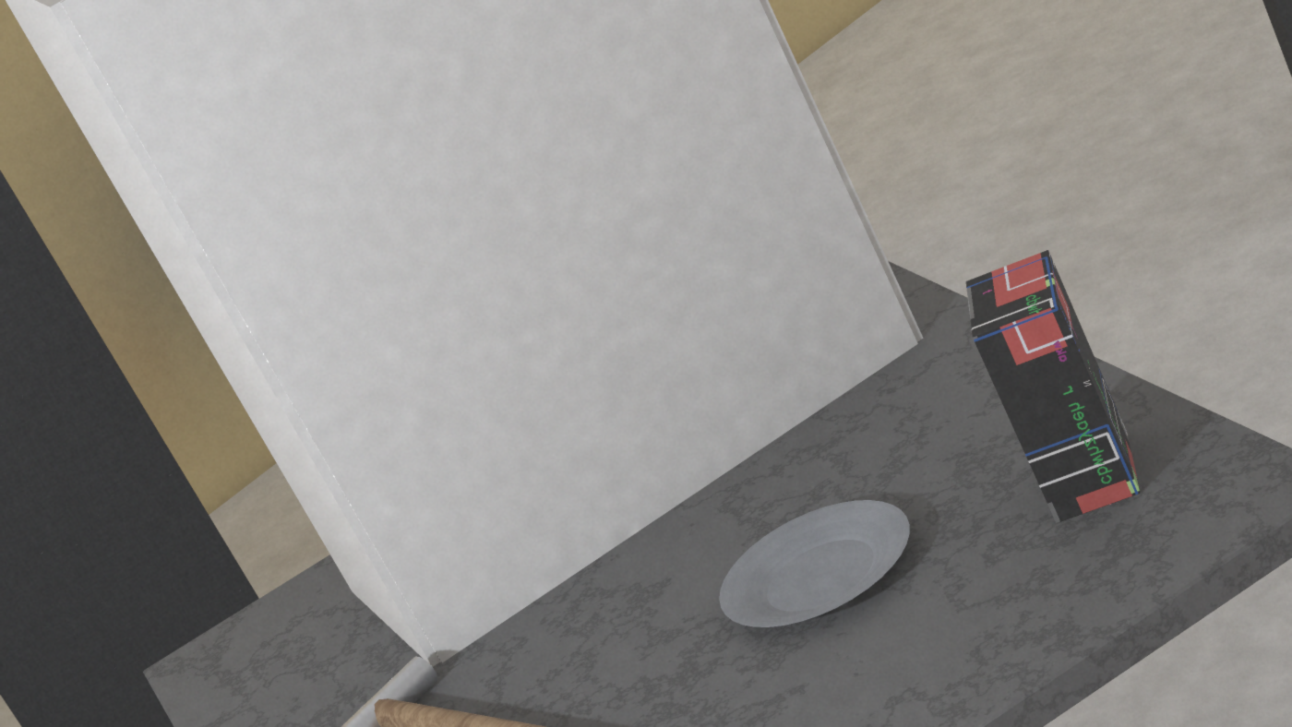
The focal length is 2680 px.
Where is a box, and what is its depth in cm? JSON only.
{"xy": [1051, 387], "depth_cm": 191.9}
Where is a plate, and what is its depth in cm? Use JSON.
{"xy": [814, 564], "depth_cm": 206.6}
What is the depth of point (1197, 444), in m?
1.979
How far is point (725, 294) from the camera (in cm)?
223.7
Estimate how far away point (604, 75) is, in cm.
215.0
